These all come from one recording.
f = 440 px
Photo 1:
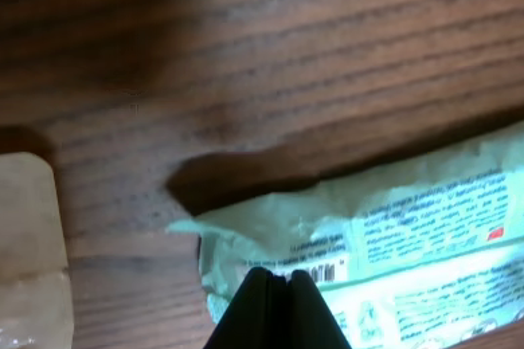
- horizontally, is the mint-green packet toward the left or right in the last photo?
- right
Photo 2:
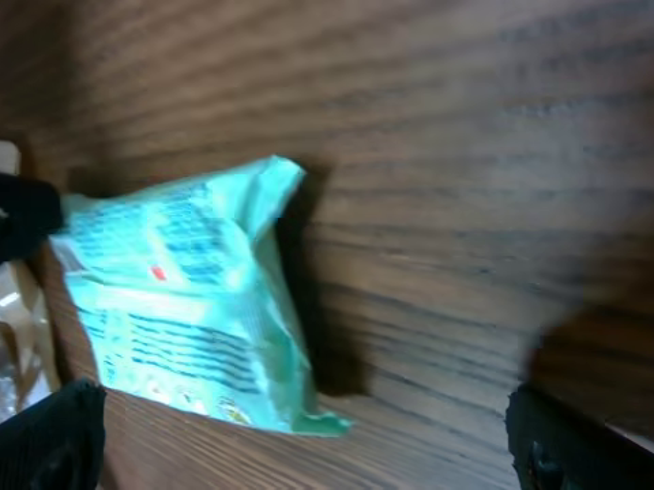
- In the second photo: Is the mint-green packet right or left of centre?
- left
